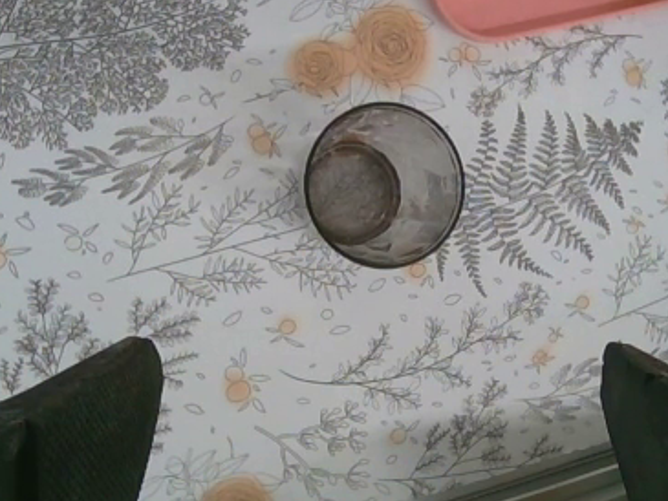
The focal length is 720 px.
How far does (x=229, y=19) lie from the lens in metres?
0.377

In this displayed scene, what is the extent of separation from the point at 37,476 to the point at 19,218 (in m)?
0.294

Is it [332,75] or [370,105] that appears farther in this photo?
[332,75]

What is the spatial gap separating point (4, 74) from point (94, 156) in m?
0.056

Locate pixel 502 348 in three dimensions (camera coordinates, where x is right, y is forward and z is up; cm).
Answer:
(9.9, 41.3, -5.7)

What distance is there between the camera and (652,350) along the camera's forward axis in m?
0.434

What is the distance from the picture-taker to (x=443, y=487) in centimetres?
40.8

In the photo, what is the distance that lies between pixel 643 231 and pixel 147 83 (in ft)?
0.984

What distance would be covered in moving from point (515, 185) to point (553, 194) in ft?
0.083

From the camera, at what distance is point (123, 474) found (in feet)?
0.413

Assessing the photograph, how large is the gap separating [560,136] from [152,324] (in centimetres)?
25.4

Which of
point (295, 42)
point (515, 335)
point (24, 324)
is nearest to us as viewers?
point (24, 324)

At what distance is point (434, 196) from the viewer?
35.2 centimetres

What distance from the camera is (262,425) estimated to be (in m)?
0.386

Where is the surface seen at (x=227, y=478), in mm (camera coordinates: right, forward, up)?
(-56, 383, -122)

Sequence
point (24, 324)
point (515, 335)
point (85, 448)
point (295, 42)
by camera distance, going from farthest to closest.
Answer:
1. point (515, 335)
2. point (295, 42)
3. point (24, 324)
4. point (85, 448)

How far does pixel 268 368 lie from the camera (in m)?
0.386

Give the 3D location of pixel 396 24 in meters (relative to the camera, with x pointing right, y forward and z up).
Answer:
(0.035, 0.395, 0.124)

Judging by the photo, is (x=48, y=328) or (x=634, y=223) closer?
(x=48, y=328)

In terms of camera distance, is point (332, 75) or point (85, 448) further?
point (332, 75)

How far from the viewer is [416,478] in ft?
1.327

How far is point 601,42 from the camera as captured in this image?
1.382 feet

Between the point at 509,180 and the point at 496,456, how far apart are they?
0.532ft
